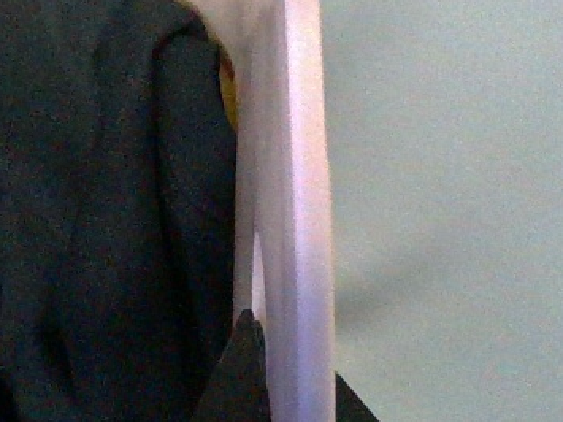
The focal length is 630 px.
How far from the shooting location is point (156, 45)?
175mm

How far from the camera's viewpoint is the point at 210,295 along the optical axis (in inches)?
6.55

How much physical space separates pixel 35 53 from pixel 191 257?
8.4 centimetres

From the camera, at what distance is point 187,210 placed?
0.552 feet

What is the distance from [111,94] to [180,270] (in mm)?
55

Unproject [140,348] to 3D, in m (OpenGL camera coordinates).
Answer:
(-0.035, -0.033, -0.152)

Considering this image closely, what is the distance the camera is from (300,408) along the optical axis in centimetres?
6.9

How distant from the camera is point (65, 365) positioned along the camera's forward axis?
16.3cm

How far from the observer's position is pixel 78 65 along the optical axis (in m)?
0.185

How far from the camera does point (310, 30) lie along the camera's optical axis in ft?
0.210

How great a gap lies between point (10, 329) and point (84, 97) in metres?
0.071

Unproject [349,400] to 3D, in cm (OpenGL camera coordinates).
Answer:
(0.8, -2.3, -8.0)

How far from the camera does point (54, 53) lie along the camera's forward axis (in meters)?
0.187

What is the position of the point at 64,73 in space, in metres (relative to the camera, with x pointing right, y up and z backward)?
(-0.067, 0.042, -0.186)

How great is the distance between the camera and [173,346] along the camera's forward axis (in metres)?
0.155

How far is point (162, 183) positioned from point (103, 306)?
0.037m
